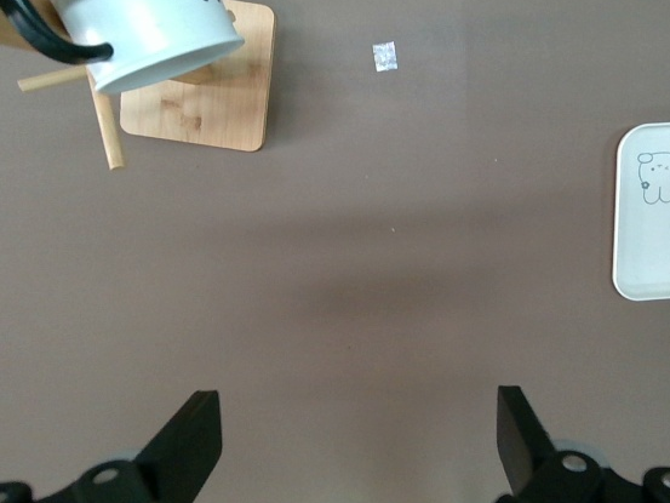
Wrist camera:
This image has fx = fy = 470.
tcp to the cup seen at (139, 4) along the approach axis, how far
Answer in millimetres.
Along the tool axis, the cup seen at (139, 4) sits beyond the tool tip by 101 millimetres.
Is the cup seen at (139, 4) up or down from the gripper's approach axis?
For pointing at the cup seen at (139, 4), the required vertical shift in the gripper frame is up.
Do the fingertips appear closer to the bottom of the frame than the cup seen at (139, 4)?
Yes.
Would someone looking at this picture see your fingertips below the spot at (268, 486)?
No.
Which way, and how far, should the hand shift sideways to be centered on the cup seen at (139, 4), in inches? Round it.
Laterally, the cup seen at (139, 4) lies away from the gripper tips by 5 inches left.
